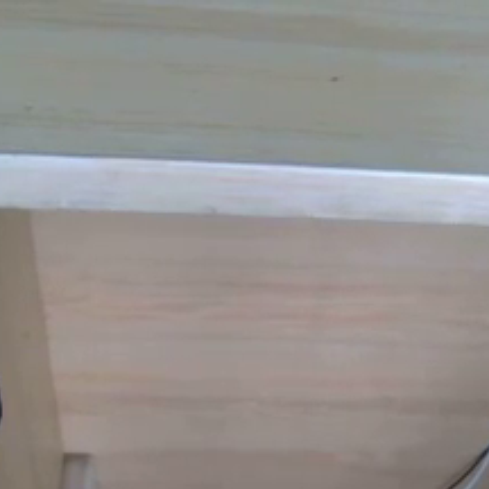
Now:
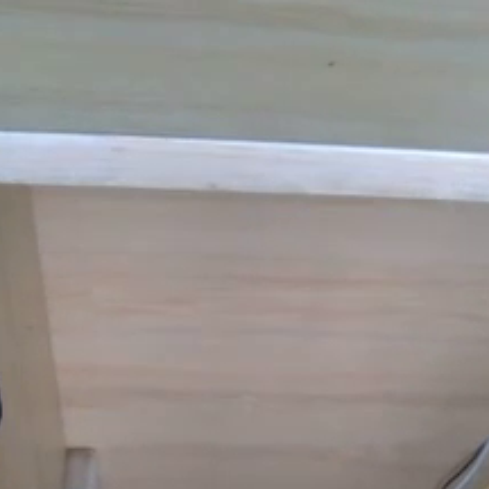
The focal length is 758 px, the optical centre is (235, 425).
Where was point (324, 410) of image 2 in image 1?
[325, 417]
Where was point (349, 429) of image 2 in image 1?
[350, 435]
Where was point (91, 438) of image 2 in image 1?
[89, 444]
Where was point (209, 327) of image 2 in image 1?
[208, 333]
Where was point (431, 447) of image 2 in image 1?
[432, 453]
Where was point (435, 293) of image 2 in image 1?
[437, 300]
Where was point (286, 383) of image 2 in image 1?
[286, 390]
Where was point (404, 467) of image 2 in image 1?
[404, 474]
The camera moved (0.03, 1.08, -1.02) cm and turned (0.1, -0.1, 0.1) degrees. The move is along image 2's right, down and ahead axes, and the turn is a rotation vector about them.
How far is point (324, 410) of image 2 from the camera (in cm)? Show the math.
Match in image 1: (325, 417)
Lens distortion: small
Without the rotation = (325, 417) rotated by (-0.1, 0.1, -0.1) degrees = (326, 418)
Parallax in y = 418 - 410 = 8 px, too small to triangulate
Estimated depth ≈ 109.1 cm
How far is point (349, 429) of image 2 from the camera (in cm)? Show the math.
Match in image 1: (350, 435)
Lens distortion: small
Without the rotation = (350, 435) rotated by (-0.1, 0.1, -0.1) degrees = (351, 436)
Parallax in y = 436 - 429 = 7 px, too small to triangulate
Estimated depth ≈ 112.5 cm
